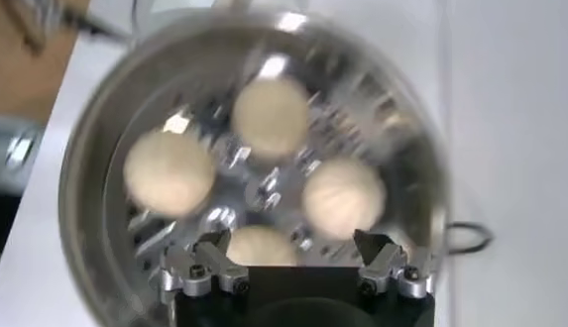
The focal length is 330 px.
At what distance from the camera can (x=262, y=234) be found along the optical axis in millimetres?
275

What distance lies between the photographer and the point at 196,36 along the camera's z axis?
272mm

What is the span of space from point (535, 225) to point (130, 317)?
1.946ft

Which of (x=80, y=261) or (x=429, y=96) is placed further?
(x=429, y=96)

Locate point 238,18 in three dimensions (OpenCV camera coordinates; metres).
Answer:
(-0.040, -0.125, 0.277)

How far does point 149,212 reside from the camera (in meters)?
0.29

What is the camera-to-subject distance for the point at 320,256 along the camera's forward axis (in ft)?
1.01

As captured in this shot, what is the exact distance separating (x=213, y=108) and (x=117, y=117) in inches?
3.57

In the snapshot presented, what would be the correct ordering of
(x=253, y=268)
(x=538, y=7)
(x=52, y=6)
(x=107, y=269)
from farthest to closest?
1. (x=538, y=7)
2. (x=52, y=6)
3. (x=107, y=269)
4. (x=253, y=268)

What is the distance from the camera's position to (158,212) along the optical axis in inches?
10.97

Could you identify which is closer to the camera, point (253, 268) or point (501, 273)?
point (253, 268)

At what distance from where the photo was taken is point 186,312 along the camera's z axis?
132 millimetres

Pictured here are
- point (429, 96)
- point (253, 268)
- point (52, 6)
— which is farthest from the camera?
point (429, 96)

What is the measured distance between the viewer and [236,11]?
27.6 centimetres

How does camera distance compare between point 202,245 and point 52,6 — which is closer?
point 202,245

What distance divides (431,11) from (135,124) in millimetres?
580

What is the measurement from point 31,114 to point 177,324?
1.34 meters

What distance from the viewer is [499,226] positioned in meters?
0.51

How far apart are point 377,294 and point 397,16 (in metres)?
0.57

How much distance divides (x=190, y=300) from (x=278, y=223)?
17.3 centimetres

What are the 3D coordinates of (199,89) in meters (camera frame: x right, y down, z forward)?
(-0.085, -0.075, 0.326)

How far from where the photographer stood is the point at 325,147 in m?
0.34

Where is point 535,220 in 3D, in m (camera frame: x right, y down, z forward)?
(0.406, 0.092, 0.528)
